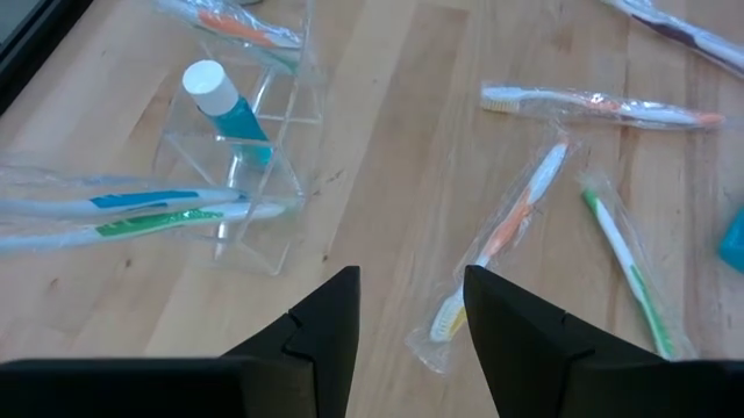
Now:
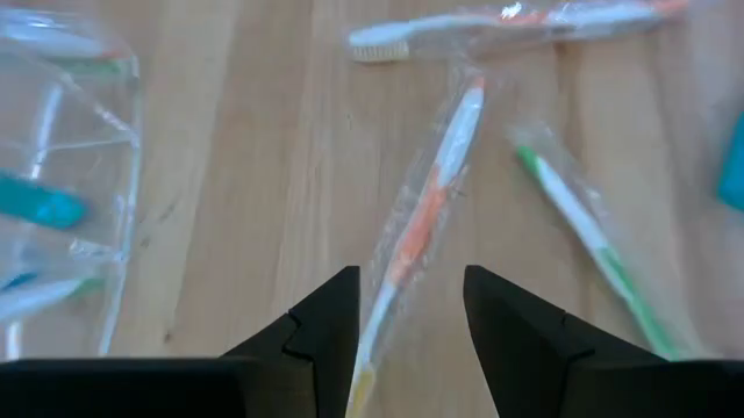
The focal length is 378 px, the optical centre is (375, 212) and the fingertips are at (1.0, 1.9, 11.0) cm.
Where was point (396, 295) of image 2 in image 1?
[488, 264]
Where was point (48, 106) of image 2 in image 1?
[262, 86]
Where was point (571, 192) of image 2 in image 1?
[617, 225]
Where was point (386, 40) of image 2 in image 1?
[507, 97]
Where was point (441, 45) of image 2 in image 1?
[542, 110]
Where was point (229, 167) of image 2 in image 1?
[382, 157]
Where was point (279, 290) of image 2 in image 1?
[406, 246]
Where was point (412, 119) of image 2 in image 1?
[514, 154]
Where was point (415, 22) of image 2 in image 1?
[529, 91]
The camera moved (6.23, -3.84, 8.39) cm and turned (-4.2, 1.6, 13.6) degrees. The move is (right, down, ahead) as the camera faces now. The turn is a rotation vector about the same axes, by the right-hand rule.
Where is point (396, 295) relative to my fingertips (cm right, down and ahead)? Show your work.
In image 1: (488, 264)
Lens distortion: small
Corrected for the turn = (488, 264) rotated by (4.2, -1.6, -13.6) degrees = (482, 210)
Parallax in x = 482 - 396 = 86 px
Pixels from centre = 482 - 375 = 107 px
Depth = (focal length × move right - pixels from centre × move ahead) / parallax = (378 × 6.23 - 107 × 8.39) / 86 = (2354.94 - 897.73) / 86 = 1457.21 / 86 = 16.9 cm
Right of the camera = (x - centre x) × depth / focal length = (396 - 375) × 16.9 / 378 = 0.9 cm
Down from the camera = (y - centre y) × depth / focal length = (295 - 212) × 16.9 / 378 = 3.7 cm
From the fingertips = (right, down, depth) - fingertips = (0.9, 3.7, 16.9) - (1.0, 1.9, 11.0) = (-0.1, 1.8, 5.9) cm
If I closed now, would that point be between the fingertips? no
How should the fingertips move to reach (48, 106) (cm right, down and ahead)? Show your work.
In image 1: (262, 86)
Lens distortion: small
Corrected for the turn = (262, 86) rotated by (4.2, -1.6, -13.6) degrees = (217, 86)
Parallax in x = 217 - 48 = 169 px
Pixels from centre = 217 - 375 = -158 px
Depth = (focal length × move right - pixels from centre × move ahead) / parallax = (378 × 6.23 - (-158) × 8.39) / 169 = (2354.94 - (-1325.62)) / 169 = 3680.56 / 169 = 21.8 cm
Right of the camera ≈ -19.1 cm
Down from the camera ≈ -6.2 cm
From the fingertips = (right, down, depth) - fingertips = (-19.1, -6.2, 21.8) - (1.0, 1.9, 11.0) = (-20.1, -8.1, 10.8) cm
If I closed now, would that point be between the fingertips? no
